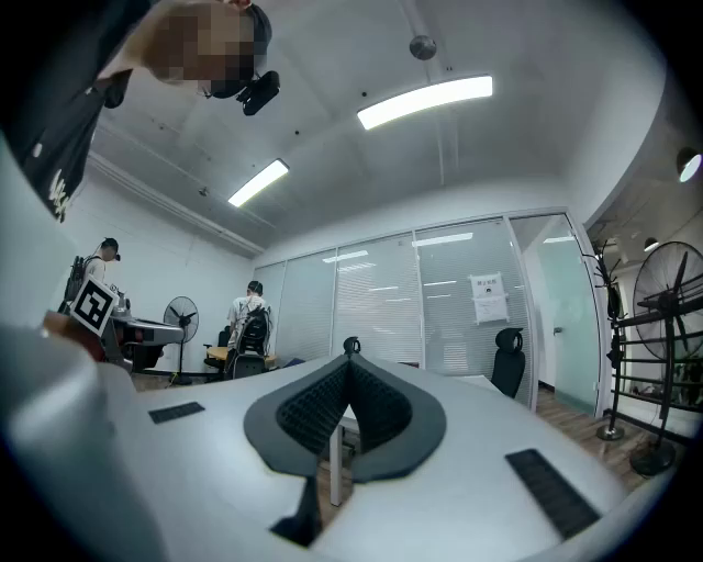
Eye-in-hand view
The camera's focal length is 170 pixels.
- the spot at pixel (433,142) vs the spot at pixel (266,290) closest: the spot at pixel (433,142)
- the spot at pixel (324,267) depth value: 247 centimetres
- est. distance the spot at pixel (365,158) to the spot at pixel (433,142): 107 centimetres
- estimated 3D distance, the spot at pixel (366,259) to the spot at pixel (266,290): 209 centimetres
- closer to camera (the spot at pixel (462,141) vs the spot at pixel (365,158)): the spot at pixel (462,141)
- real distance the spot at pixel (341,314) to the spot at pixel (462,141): 290 centimetres
